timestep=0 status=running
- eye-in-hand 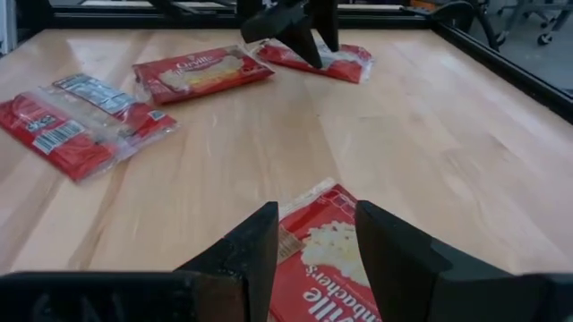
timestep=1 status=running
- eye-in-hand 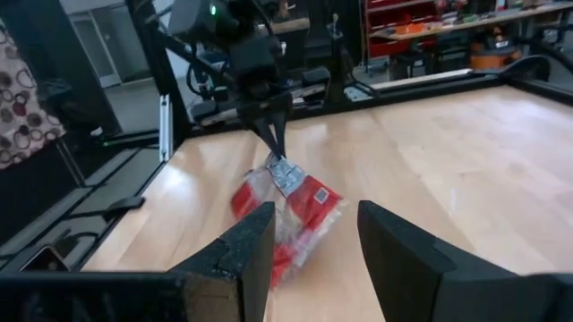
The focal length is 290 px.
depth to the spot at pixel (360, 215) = 10.3 cm
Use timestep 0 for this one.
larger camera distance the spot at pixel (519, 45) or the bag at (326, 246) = the spot at pixel (519, 45)
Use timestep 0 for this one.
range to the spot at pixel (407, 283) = 6.9 cm
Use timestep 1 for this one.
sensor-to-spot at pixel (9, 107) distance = 189.2 cm
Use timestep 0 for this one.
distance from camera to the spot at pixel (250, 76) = 36.5 cm
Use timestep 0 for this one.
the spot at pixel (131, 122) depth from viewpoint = 27.6 cm
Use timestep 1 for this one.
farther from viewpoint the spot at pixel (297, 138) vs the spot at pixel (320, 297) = the spot at pixel (297, 138)
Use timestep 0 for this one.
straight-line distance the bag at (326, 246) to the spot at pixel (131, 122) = 21.7 cm
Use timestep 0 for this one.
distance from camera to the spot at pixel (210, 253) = 6.6 cm
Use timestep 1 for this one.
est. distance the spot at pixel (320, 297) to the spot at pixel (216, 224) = 16.6 cm
